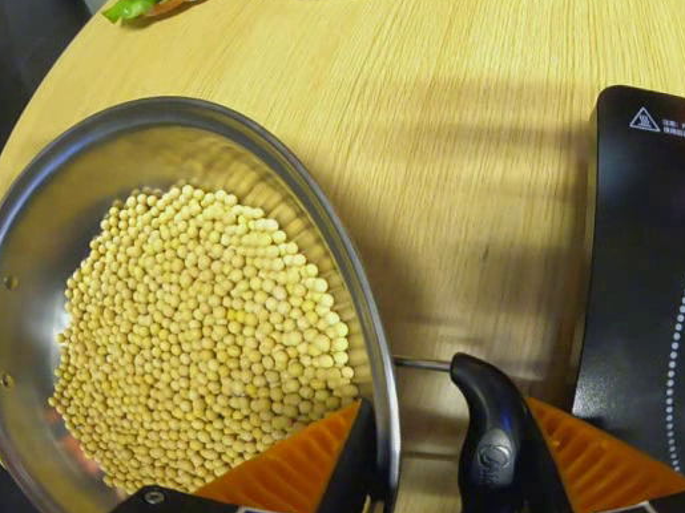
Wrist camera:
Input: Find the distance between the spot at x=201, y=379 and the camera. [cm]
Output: 19.3 cm
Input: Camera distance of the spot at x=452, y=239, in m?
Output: 0.198 m
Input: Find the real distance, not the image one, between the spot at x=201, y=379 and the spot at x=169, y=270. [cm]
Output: 6.5 cm
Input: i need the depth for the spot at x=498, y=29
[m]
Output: 0.226 m
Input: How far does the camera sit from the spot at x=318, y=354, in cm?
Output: 17.7 cm
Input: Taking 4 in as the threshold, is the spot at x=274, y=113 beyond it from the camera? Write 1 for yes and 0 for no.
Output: 1
